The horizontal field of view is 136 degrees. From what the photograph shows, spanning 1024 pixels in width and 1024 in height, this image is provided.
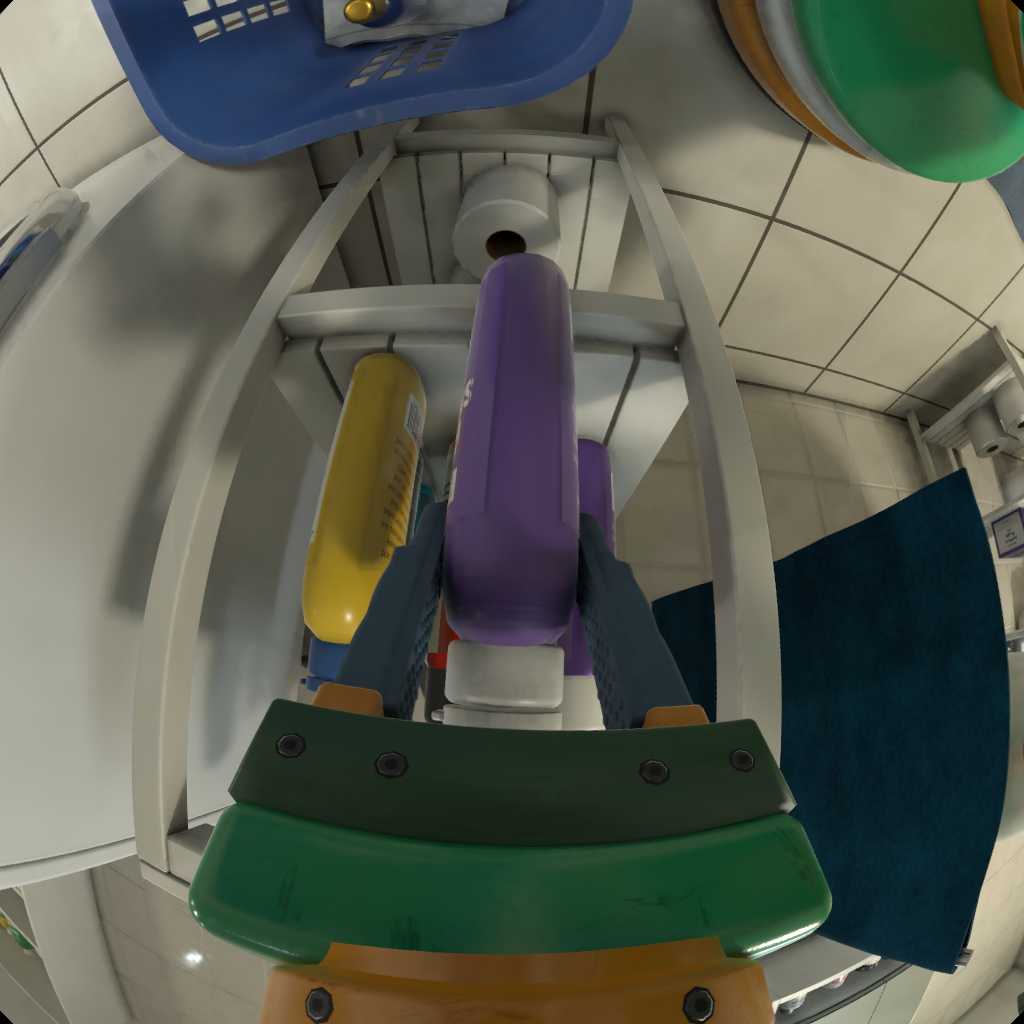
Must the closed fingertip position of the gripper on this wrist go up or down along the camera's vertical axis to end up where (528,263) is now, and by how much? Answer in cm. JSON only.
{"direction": "up", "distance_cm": 11.2}

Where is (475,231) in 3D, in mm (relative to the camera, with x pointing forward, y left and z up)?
(357, 35, 273)

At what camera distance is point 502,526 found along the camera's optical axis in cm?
11.5

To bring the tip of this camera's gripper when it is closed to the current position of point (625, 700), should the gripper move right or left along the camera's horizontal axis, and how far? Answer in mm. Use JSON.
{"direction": "right", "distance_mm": 24}

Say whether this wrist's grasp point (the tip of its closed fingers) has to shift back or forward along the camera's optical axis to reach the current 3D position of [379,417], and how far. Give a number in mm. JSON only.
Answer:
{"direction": "forward", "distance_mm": 49}

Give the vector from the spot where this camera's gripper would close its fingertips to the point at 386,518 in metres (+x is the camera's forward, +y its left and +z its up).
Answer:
(0.041, 0.062, 0.003)

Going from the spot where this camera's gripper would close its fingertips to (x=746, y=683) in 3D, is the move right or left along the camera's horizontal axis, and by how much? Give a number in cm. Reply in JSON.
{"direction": "right", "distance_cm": 9.4}

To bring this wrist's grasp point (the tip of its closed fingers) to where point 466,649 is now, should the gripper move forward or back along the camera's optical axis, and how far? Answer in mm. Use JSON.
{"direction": "back", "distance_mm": 46}

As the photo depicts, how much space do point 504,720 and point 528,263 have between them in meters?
0.172

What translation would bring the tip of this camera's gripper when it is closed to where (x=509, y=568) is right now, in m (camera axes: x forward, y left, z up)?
(-0.057, 0.000, -0.009)

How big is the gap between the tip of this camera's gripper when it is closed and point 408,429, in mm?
104

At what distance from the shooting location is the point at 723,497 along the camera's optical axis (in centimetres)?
17.6

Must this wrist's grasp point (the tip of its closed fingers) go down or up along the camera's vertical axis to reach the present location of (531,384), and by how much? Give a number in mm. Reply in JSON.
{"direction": "up", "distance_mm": 47}

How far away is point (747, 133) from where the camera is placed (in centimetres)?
35.6

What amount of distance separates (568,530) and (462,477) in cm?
3.5

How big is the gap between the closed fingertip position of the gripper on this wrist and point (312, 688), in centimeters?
12.5

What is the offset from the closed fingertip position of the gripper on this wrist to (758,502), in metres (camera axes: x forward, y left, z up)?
(0.005, -0.112, 0.010)

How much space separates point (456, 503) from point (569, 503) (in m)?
0.033

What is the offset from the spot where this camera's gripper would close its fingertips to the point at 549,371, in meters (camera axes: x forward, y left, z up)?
(-0.028, -0.013, 0.053)

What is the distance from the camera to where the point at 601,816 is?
45 millimetres
